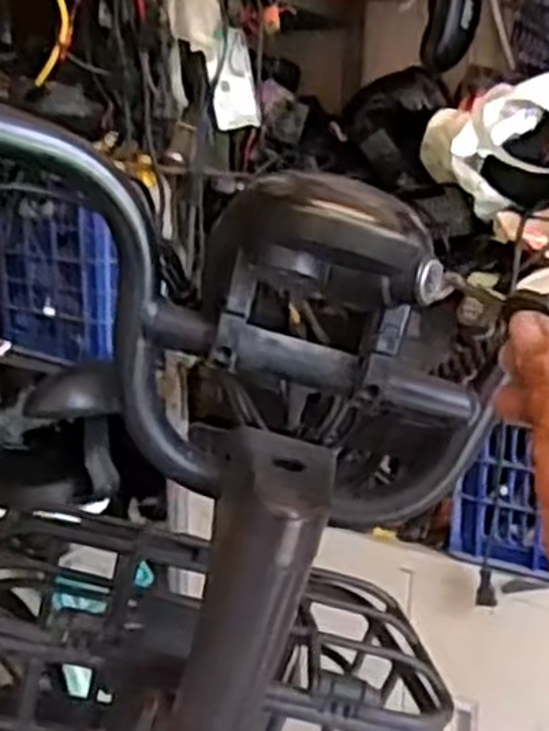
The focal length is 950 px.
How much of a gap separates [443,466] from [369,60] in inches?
55.94

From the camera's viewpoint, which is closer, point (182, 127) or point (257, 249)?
point (257, 249)

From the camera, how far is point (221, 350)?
1.480ft

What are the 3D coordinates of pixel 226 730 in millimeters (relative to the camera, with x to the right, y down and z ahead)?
(-24, 184, 473)

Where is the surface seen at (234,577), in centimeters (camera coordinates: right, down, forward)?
(-1.9, 10.0, 44.7)

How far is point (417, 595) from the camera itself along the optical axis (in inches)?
50.85

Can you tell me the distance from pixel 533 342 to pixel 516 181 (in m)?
0.90

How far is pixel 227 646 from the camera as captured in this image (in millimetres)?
456

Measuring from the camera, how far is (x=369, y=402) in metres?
0.47

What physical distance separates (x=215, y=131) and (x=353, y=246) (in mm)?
974

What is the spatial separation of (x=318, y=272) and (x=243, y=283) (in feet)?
0.12

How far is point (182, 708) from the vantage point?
1.529ft

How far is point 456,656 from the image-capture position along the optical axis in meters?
1.27

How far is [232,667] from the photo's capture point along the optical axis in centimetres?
46.1

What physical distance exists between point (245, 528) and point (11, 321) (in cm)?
123.3

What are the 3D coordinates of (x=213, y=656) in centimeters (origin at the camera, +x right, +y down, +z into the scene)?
(-3.0, 14.2, 46.0)

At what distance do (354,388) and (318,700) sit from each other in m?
0.22

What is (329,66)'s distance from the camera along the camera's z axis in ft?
5.69

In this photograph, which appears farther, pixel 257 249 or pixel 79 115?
pixel 79 115

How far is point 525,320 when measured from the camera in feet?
1.22
